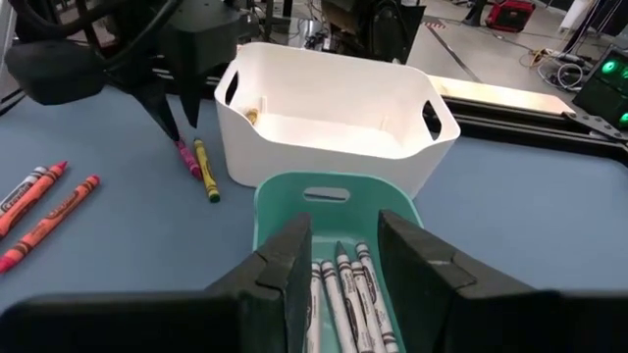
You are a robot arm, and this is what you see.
To back off from the yellow crayon at (201, 155), should the gripper head left or right in the camera's view? Answer in JSON. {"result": "right"}
Should someone behind the camera, looking the same way, grab the yellow crayon at (201, 155) with their left or right hand if they want to reach across their body? Answer in JSON. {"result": "right"}
